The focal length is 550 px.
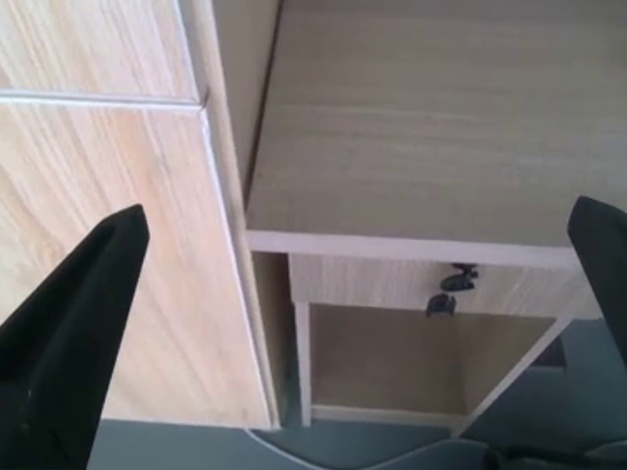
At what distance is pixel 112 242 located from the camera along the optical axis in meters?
0.109

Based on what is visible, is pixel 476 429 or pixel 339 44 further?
pixel 476 429

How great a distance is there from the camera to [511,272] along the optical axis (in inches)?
17.64

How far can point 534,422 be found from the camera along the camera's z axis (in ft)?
3.259

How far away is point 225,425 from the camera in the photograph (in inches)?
35.14

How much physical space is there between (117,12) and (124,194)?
0.483 feet

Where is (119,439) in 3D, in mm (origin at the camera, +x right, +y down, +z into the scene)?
(-346, 362, 966)

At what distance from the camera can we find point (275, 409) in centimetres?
83.1

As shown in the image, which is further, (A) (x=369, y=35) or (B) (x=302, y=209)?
(A) (x=369, y=35)

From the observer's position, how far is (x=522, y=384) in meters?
1.030

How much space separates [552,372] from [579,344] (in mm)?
87

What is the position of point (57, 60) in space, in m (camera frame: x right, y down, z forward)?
(-0.136, -0.092, 0.290)

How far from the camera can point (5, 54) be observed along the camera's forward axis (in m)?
0.288

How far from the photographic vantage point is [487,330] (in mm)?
789

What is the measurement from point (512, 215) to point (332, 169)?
5.34 inches

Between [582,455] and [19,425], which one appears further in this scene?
[582,455]

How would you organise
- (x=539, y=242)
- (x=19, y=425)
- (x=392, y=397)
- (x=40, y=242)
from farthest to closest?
(x=392, y=397), (x=40, y=242), (x=539, y=242), (x=19, y=425)

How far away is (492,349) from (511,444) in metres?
0.310

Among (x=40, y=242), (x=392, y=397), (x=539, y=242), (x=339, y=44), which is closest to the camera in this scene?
(x=539, y=242)

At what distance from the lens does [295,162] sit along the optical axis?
16.83 inches

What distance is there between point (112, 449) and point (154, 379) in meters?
0.334

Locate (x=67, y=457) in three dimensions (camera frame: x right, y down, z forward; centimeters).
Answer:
(-4.0, 3.6, 8.9)

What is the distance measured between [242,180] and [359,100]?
131 mm
